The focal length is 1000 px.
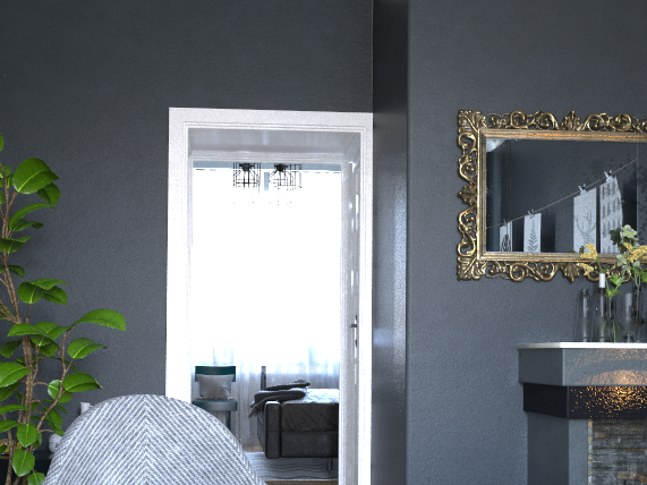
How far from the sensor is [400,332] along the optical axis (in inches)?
184

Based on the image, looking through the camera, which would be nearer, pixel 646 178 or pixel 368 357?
pixel 646 178

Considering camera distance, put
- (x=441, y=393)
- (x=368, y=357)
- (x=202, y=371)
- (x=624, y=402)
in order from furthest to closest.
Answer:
(x=202, y=371)
(x=368, y=357)
(x=441, y=393)
(x=624, y=402)

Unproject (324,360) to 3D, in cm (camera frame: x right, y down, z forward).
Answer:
(1, 119, 1008)

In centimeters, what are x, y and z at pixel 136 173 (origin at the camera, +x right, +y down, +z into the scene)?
(-104, -38, 561)

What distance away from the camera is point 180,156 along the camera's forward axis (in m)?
5.61

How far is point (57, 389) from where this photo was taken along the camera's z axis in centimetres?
446

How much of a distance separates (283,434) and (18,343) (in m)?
3.00

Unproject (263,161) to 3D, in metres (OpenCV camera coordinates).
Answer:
(-0.39, -0.53, 6.64)

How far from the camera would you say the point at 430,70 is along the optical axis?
465 centimetres

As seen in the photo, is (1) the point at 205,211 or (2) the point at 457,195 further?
(1) the point at 205,211

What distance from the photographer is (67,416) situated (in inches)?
214

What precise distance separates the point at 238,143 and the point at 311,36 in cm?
90

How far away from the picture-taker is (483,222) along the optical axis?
4.57 meters

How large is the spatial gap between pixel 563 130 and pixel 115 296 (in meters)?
2.54

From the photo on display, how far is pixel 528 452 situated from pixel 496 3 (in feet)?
6.73

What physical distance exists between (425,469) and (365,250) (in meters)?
1.56

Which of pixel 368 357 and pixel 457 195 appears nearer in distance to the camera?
pixel 457 195

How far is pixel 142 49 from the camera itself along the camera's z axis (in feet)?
18.7

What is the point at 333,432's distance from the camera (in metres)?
7.29

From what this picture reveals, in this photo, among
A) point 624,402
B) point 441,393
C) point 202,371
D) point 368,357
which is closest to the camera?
point 624,402

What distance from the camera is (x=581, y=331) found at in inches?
177

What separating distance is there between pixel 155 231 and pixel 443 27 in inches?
77.1
